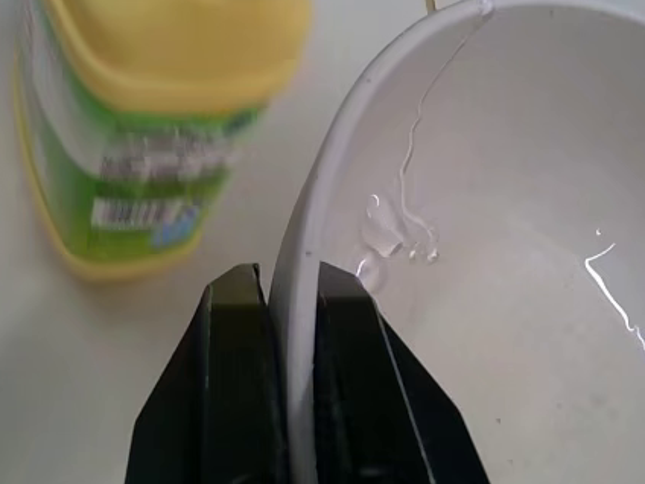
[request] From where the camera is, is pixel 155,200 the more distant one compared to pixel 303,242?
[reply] yes
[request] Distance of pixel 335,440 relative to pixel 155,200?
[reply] Close to 121 millimeters.
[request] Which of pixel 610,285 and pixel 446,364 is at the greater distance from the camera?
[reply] Pixel 610,285 is the farther one.
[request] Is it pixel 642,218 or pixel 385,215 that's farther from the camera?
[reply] Pixel 642,218, by depth.
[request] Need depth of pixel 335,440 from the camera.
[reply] It's 63 millimeters away.
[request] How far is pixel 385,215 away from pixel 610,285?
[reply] It comes to 70 millimeters.
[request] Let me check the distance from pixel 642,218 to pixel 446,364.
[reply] Around 65 millimeters, point to point.
